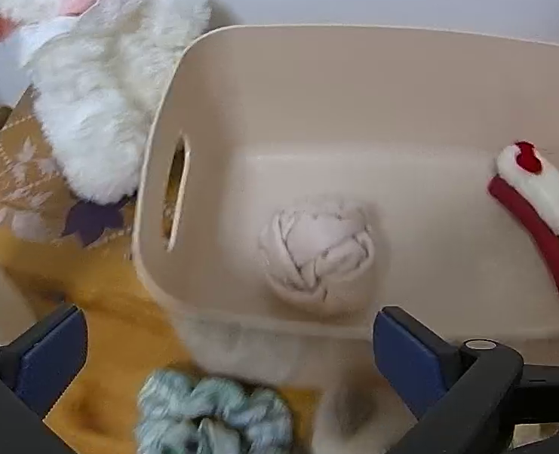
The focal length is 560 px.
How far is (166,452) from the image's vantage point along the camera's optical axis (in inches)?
10.45

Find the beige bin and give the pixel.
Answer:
(440, 265)

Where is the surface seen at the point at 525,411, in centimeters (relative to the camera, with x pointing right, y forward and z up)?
(4.4, 9.1, -3.3)

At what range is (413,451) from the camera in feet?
0.23

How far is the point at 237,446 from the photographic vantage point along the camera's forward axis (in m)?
0.27

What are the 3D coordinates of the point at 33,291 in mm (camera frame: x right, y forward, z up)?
(-158, 338, -43)

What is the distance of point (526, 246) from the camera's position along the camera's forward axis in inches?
13.60

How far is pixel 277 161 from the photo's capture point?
1.275 feet

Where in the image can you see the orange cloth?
[97, 290]

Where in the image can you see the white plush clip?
(539,215)

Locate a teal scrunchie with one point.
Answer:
(214, 422)

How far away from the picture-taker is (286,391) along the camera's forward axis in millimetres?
291

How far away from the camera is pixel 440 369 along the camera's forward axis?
0.343 ft

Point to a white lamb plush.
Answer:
(90,26)

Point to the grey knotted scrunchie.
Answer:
[317,254]

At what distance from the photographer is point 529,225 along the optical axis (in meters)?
0.34
